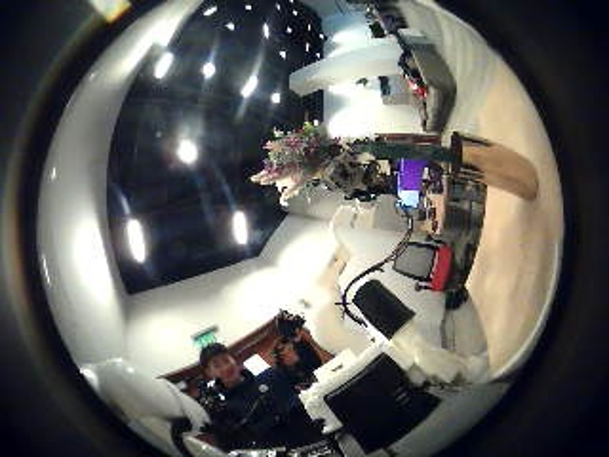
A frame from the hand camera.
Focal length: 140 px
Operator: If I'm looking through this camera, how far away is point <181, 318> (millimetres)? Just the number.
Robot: 1410
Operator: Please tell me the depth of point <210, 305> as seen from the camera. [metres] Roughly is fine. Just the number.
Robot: 1.84
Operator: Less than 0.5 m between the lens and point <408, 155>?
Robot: yes
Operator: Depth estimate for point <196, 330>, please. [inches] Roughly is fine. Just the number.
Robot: 53
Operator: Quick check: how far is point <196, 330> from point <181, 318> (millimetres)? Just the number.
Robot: 318
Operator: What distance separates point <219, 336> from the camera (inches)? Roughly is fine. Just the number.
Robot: 56
